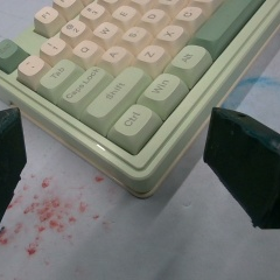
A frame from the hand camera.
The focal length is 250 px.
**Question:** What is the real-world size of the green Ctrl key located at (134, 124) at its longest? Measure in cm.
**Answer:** 2.3 cm.

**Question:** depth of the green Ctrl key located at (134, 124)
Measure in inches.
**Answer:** 4.6 in.

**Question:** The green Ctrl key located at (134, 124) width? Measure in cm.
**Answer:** 1.6 cm.

